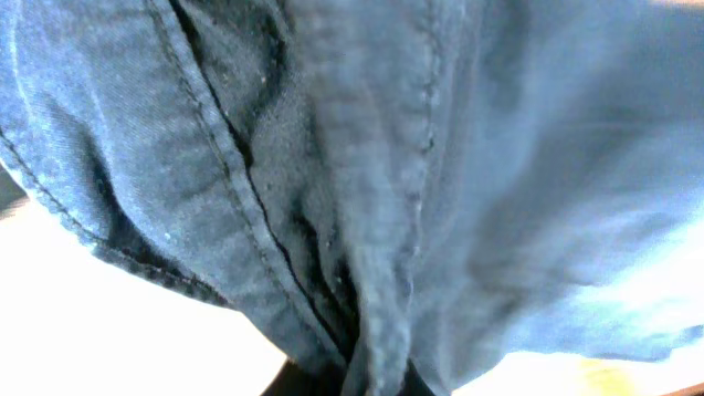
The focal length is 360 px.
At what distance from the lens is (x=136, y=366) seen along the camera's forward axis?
220mm

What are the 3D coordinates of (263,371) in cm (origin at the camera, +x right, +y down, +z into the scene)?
(-6.1, 11.9, 24.5)

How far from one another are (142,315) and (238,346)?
6.1 cm

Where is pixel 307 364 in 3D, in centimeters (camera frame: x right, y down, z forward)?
(-0.8, 3.0, 6.4)

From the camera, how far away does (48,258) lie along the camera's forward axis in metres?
0.182

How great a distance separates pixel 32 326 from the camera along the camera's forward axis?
0.195m

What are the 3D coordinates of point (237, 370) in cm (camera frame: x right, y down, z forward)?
(-7.7, 11.5, 23.9)

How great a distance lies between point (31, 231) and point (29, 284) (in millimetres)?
32

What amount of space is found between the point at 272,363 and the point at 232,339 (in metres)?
0.035

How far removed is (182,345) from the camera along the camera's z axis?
0.222 metres

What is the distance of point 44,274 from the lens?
0.185 m

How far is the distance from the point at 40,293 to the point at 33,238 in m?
0.034

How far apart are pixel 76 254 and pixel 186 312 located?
6.5 centimetres

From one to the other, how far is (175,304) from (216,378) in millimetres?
66

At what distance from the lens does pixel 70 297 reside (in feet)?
0.633

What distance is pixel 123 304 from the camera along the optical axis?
0.202 m

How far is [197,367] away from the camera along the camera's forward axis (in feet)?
0.758

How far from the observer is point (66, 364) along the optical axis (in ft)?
0.686
